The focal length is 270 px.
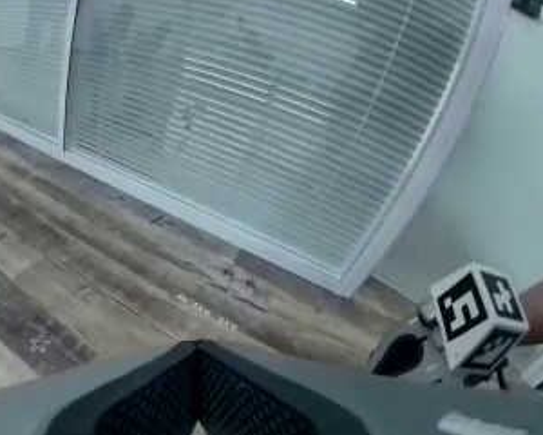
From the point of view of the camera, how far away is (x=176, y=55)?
25.77 inches

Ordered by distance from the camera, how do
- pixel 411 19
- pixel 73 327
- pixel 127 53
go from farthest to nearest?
pixel 127 53 > pixel 411 19 > pixel 73 327

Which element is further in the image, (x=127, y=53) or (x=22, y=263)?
(x=127, y=53)

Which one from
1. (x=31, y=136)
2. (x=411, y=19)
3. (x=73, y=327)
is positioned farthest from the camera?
(x=31, y=136)

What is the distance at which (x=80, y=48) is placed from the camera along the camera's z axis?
2.159ft

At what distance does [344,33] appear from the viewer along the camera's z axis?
59.7 centimetres

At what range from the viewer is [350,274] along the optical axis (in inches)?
32.63

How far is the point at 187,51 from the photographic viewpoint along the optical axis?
648 mm

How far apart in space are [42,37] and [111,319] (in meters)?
1.018

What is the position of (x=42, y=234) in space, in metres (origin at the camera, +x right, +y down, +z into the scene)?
(-0.551, 0.046, 0.519)

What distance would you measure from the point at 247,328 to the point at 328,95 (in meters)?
0.583

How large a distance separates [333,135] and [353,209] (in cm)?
20.9

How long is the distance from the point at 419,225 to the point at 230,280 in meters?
0.626

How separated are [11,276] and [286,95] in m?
0.768

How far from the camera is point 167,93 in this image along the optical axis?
2.306 ft

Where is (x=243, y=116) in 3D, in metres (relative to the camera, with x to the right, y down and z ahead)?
(-0.067, -0.267, 0.710)

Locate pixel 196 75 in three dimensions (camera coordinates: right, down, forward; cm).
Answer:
(-18.6, -38.8, 67.4)

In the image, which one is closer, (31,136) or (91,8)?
(91,8)

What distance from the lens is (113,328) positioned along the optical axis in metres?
0.438

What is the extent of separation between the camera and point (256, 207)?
81.3 centimetres

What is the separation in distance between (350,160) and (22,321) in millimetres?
818

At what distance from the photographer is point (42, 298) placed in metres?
0.401

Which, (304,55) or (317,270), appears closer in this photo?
(304,55)
